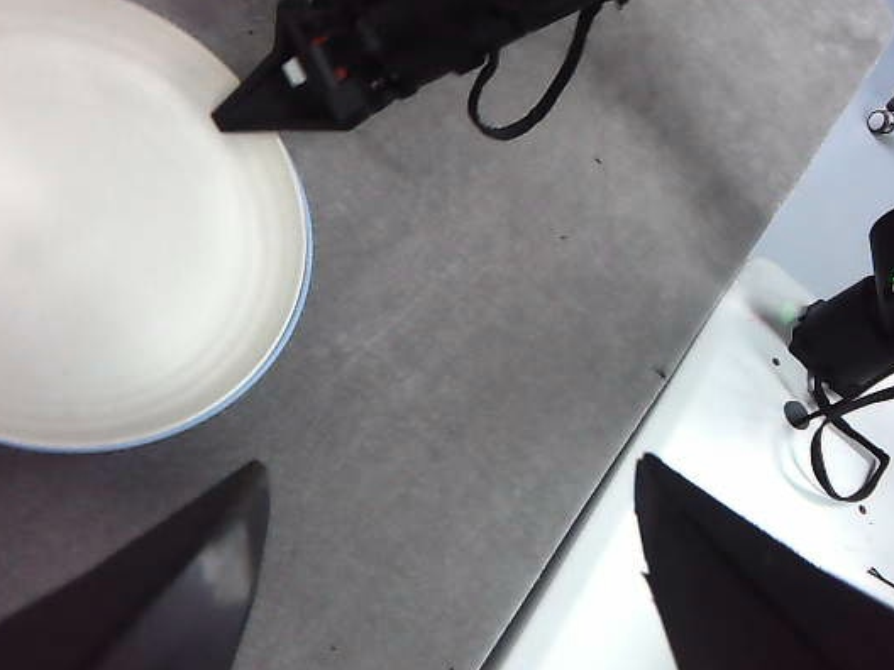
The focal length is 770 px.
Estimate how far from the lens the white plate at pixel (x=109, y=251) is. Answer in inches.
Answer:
12.9 inches
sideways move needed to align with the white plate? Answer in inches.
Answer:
5.8 inches to the left
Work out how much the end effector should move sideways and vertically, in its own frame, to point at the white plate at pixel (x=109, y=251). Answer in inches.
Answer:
5.8 inches to the left, 1.0 inches down
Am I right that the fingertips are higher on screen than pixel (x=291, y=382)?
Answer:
no
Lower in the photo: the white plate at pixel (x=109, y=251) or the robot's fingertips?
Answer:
the robot's fingertips
